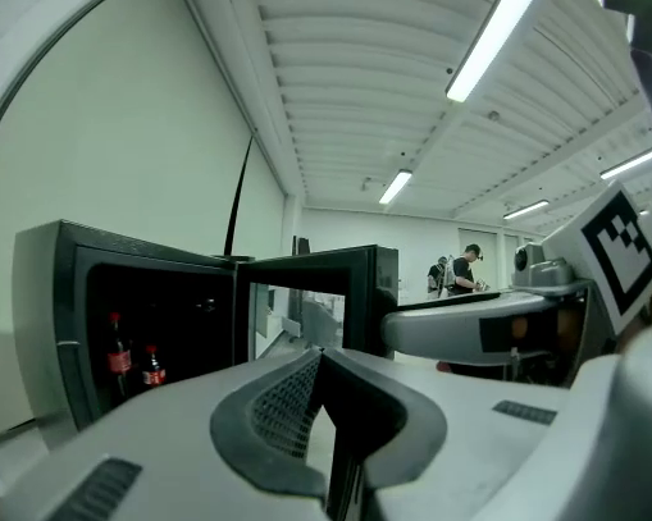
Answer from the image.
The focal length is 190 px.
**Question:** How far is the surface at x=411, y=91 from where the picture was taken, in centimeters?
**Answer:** approx. 150.7 cm

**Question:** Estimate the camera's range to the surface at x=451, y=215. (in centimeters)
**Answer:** approx. 435.3 cm

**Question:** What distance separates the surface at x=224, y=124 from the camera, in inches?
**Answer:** approx. 50.8 in

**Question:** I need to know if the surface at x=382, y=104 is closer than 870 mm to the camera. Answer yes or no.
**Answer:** no

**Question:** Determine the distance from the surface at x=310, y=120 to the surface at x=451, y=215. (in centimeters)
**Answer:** approx. 411.3 cm

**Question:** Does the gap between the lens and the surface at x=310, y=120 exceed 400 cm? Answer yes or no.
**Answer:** no

